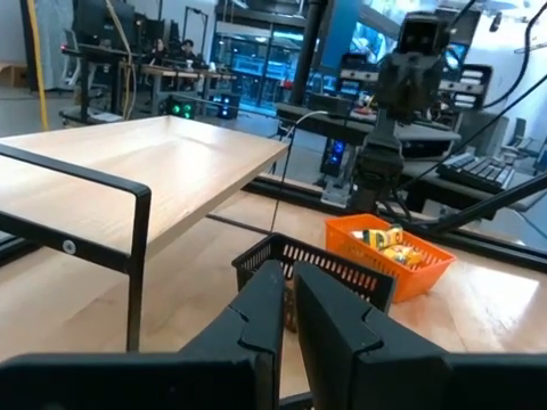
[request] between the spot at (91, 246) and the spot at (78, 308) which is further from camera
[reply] the spot at (78, 308)
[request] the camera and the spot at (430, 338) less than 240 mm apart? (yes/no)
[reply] no
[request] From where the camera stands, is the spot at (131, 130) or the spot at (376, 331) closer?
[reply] the spot at (376, 331)
